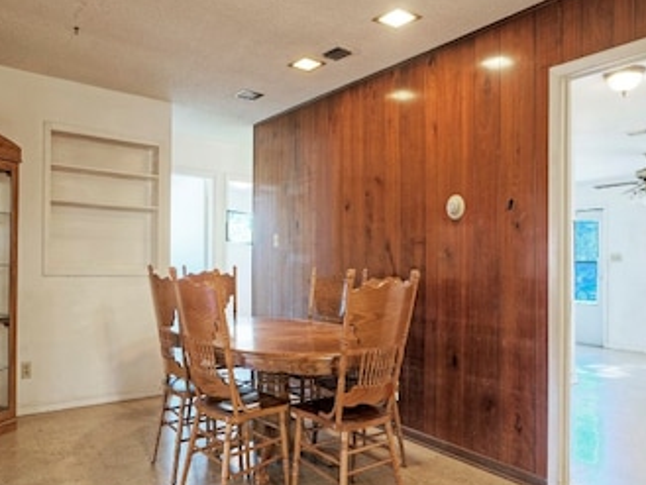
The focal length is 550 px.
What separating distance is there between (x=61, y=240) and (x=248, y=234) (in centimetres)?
264

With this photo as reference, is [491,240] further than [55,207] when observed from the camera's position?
No

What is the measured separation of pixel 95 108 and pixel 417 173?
8.09 feet

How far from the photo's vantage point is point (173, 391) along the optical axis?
292 centimetres

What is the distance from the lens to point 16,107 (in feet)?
12.6

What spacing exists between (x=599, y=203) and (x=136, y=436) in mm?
7319

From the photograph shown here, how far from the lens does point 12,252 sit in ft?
11.1

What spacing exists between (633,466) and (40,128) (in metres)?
4.33

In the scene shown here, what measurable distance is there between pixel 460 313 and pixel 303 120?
214cm

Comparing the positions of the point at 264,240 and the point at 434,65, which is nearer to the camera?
the point at 434,65

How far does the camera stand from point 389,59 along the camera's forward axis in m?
3.62

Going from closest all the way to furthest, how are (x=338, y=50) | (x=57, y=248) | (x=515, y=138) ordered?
(x=515, y=138) < (x=338, y=50) < (x=57, y=248)

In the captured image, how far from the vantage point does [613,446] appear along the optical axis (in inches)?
132

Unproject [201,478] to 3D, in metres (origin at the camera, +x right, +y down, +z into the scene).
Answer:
(-0.63, 1.22, 2.70)

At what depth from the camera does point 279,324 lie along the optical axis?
3.30 metres

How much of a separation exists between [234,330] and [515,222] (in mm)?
1595

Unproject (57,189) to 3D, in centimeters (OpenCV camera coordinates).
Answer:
(-201, -39, 418)

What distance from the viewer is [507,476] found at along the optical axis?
9.12 feet

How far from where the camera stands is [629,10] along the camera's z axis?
256 cm

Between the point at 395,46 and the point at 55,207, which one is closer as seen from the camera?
the point at 395,46

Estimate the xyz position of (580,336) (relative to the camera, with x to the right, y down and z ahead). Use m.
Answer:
(3.90, 1.47, 8.46)

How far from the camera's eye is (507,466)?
9.20 ft

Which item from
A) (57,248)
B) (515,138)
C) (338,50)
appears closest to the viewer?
(515,138)
